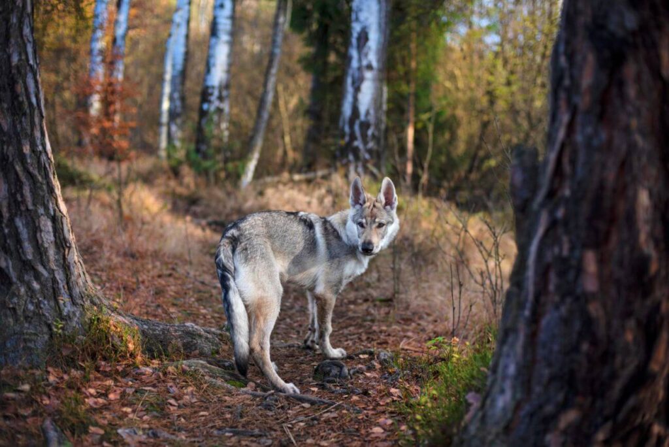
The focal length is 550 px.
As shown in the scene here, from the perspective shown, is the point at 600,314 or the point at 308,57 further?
the point at 308,57

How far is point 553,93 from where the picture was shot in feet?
8.63

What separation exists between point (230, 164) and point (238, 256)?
8711mm

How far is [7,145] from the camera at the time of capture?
387cm

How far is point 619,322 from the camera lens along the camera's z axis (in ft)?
8.20

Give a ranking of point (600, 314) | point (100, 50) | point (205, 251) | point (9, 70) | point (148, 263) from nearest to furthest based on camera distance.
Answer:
point (600, 314), point (9, 70), point (148, 263), point (205, 251), point (100, 50)

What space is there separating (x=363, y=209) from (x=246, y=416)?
9.06 feet

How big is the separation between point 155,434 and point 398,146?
38.9 feet

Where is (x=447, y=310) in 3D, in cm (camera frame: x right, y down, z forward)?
(146, 113, 707)

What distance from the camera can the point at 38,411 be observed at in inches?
138

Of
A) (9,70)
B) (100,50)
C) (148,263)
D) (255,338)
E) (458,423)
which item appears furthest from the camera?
(100,50)

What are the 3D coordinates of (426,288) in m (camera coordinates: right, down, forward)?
(1.33, 0.94, 7.91)

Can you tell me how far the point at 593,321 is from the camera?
251cm

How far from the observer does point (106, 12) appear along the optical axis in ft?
47.8

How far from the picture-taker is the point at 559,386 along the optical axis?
102 inches

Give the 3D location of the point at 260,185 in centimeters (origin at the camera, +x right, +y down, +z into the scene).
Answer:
(-173, -88, 1270)

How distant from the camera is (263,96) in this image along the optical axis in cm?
1403

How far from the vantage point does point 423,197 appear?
12359mm

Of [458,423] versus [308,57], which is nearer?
[458,423]

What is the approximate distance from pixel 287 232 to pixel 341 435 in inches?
93.7

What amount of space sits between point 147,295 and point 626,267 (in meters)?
5.87

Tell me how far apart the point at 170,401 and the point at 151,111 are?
21.5m

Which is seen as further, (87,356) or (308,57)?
(308,57)
